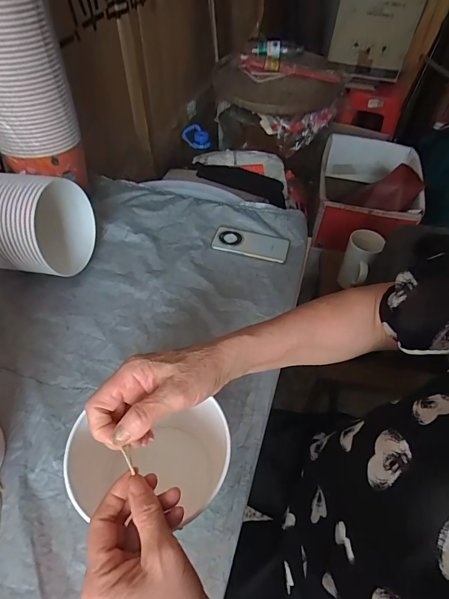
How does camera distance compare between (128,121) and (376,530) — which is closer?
(376,530)

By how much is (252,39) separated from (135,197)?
1234 millimetres

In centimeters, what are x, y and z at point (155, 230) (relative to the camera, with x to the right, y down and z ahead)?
(-15.1, -15.0, 77.9)

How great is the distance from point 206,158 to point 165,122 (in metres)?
0.393

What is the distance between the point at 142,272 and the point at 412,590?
1.977 ft

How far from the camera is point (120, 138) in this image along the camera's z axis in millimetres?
1149

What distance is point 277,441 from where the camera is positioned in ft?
1.900

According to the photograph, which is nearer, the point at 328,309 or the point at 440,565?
the point at 440,565

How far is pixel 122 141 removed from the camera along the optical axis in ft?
3.812

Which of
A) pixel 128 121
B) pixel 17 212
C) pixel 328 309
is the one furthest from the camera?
pixel 128 121

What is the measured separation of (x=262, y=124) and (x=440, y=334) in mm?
1230

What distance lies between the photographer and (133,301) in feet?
2.091

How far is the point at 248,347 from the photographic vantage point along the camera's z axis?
0.333 meters

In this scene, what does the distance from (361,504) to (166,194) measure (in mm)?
773

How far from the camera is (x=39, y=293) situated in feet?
2.113

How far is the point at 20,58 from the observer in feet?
1.973

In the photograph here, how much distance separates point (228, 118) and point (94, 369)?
1.138 metres

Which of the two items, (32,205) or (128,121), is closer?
(32,205)

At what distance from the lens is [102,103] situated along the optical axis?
1050 millimetres

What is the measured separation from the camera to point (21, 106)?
645 millimetres

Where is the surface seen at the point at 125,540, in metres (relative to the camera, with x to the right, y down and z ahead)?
(-0.082, 0.202, 0.280)

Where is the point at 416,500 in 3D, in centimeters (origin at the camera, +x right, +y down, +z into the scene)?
(14.1, 14.7, 24.2)

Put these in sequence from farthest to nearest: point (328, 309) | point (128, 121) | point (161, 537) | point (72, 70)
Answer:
point (128, 121) → point (72, 70) → point (328, 309) → point (161, 537)
